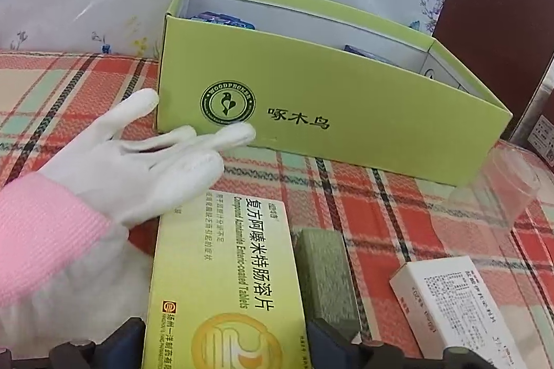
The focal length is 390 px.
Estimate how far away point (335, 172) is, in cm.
28.3
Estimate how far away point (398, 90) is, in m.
0.24
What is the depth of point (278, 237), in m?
0.18
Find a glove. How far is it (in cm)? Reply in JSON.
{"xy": [43, 268], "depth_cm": 14.4}
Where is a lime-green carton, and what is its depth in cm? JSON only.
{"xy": [226, 357], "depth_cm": 13.0}
